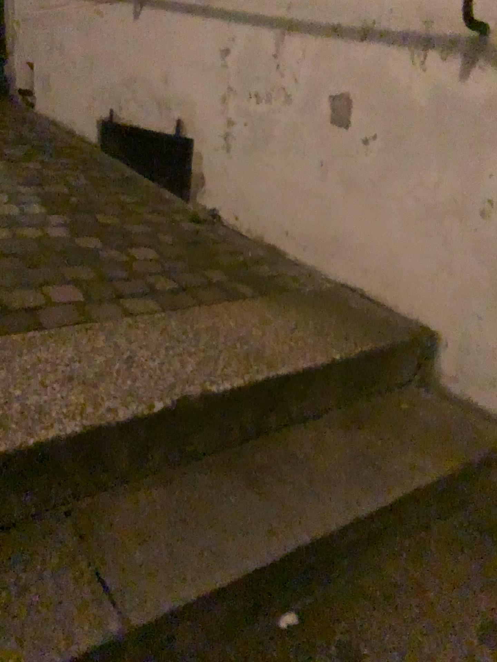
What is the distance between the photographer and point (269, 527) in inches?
39.3

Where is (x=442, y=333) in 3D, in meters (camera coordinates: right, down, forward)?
(0.54, 0.03, 1.49)

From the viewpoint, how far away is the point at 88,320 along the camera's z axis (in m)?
1.27

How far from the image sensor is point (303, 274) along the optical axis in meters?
1.77

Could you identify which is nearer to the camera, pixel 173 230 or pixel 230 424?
pixel 230 424

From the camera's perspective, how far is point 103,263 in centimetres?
157

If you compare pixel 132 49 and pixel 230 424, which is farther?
pixel 132 49

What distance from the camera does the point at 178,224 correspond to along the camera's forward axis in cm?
201

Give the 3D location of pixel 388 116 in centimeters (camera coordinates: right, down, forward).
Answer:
(39, -57, 150)

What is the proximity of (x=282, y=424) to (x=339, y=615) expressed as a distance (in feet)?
1.36

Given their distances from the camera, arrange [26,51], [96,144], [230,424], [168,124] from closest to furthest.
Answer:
1. [230,424]
2. [168,124]
3. [96,144]
4. [26,51]

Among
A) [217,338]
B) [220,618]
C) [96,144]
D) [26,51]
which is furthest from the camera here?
[26,51]

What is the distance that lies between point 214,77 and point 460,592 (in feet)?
6.03

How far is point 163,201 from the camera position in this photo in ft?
7.30

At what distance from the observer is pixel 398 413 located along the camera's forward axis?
1438 mm

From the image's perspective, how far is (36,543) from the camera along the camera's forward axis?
0.90 m

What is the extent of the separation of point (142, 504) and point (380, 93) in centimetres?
123

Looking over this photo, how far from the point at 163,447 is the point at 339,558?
17.0 inches

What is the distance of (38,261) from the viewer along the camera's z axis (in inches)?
59.9

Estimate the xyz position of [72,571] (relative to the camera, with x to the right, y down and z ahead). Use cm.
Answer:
(-28, 39, 86)

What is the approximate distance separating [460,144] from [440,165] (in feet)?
0.24

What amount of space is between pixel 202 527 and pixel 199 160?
1620 millimetres

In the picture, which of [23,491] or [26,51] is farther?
[26,51]
